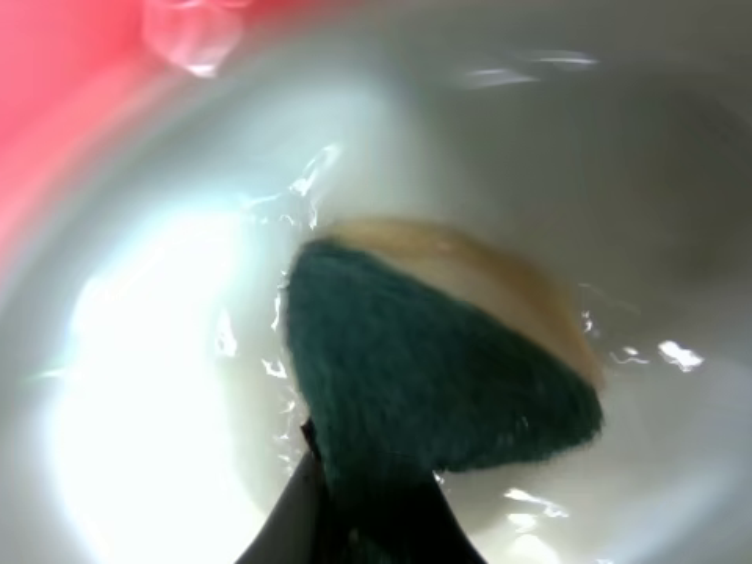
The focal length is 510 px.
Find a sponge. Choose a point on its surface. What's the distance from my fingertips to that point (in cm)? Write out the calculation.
Where the fingertips would meet: at (361, 463), depth ≈ 9.5 cm
Sponge: at (444, 368), depth ≈ 7.9 cm
Forward = object depth − fingertip depth = 7.9 − 9.5 = -1.6 cm
Right of the fingertips ≈ 1.3 cm
Down from the fingertips ≈ -2.1 cm
Straight-line distance = √(forward² + right² + down²) = √((-1.6)² + 1.3² + (-2.1)²) = 2.9 cm
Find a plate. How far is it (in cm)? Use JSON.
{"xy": [132, 409], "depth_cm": 8.5}
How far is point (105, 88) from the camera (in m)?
0.065
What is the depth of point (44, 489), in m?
0.087
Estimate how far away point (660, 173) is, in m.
0.082
